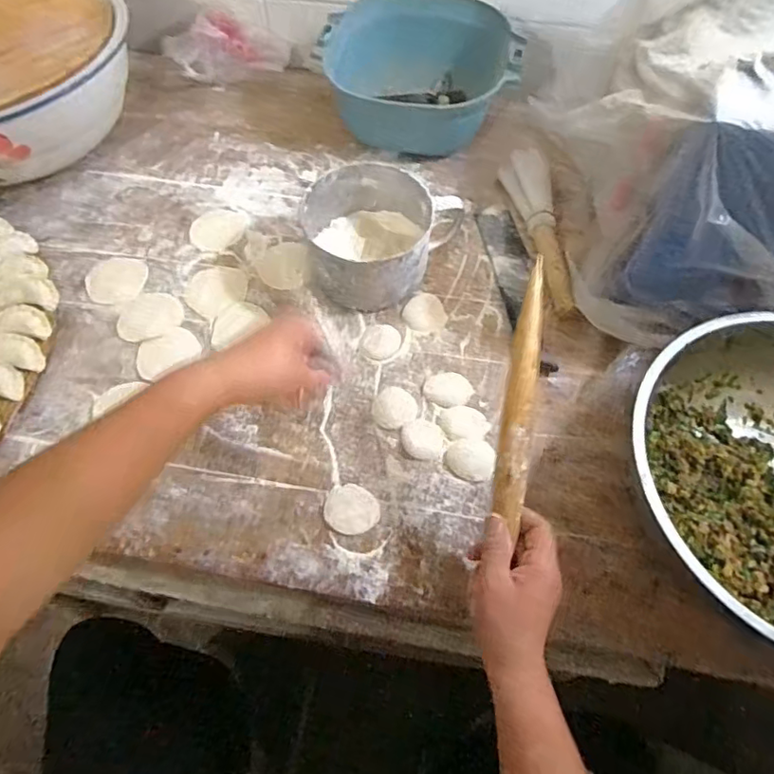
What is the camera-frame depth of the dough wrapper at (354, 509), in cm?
54.3
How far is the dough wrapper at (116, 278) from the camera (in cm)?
67.5
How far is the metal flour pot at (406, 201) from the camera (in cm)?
65.2
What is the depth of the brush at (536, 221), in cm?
69.9
